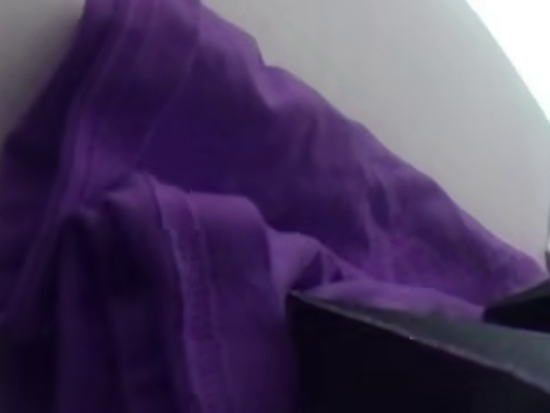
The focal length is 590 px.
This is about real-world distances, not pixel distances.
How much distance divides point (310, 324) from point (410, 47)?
30.7 centimetres

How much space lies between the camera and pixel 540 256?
605mm

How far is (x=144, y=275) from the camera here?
0.338 feet

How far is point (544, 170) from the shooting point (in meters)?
0.691

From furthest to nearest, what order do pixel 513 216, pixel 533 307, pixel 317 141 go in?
pixel 513 216
pixel 533 307
pixel 317 141

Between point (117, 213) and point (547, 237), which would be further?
point (547, 237)

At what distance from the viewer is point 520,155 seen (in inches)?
23.08

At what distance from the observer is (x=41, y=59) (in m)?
0.149

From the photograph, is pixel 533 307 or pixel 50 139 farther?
pixel 533 307

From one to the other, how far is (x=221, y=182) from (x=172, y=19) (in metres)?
0.047

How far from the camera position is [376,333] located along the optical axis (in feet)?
0.275

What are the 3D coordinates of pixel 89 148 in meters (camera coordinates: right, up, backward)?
(-0.039, 0.012, -0.120)

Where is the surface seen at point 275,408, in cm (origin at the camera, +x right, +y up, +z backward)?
(0.2, -3.8, -10.8)

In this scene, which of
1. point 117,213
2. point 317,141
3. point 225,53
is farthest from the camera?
point 317,141

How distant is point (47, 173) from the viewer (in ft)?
0.410

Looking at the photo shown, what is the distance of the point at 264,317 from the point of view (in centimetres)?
11.0

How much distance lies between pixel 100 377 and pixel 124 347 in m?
0.014

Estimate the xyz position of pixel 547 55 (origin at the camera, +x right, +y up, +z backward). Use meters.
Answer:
(0.458, 0.223, -0.871)

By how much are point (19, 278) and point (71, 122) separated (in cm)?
3.6

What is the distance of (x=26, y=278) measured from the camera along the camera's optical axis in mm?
114

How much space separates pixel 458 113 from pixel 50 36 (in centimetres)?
34.0

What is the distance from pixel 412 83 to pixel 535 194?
13.46 inches
